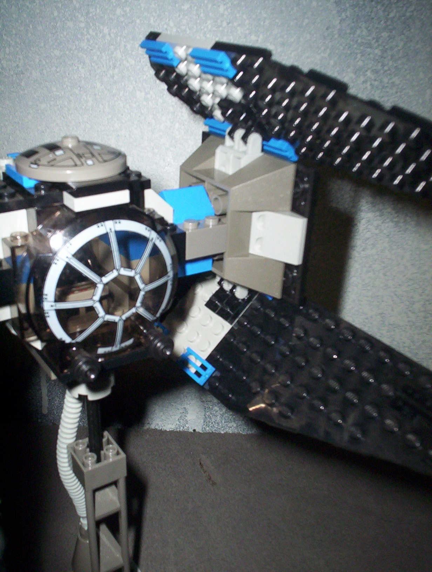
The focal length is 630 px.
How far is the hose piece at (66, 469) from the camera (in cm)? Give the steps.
Edges: (77, 398), (81, 524)
Actual size ≈ 5.0 cm
Size in pixels = √((81 - 77)² + (524 - 398)²) = 126 px
Depth = focal length × actual size / size in pixels = 630 × 5.0 / 126 = 25.0 cm
